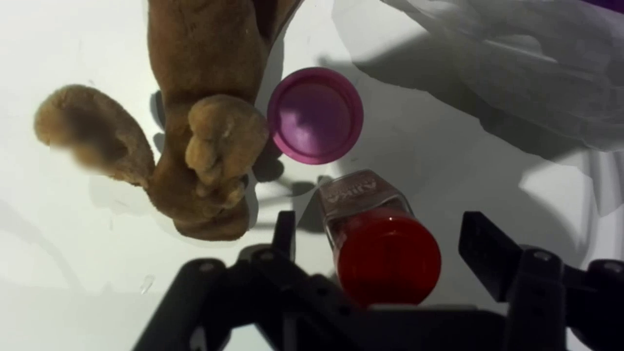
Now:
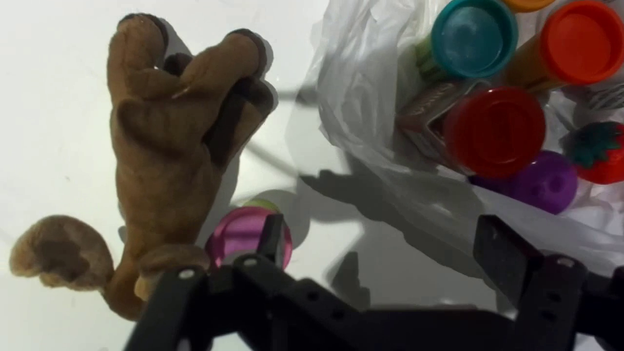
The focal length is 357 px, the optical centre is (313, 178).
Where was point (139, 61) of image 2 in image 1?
out of view
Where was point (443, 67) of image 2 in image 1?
out of view
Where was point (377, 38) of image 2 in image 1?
out of view
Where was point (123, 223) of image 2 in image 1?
[157, 131]
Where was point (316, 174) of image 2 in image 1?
[371, 55]
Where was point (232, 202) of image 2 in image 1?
hidden
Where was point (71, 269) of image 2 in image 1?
[108, 148]
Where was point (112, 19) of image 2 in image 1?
out of view
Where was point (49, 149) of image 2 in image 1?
[67, 52]
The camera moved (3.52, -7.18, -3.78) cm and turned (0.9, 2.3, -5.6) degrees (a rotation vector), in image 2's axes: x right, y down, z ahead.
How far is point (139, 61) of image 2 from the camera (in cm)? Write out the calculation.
In image 1: out of view, so can't triangulate
Depth by eye ≈ 19.6 cm
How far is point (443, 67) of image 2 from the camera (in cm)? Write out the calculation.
In image 1: out of view, so can't triangulate
Depth by eye ≈ 21.9 cm
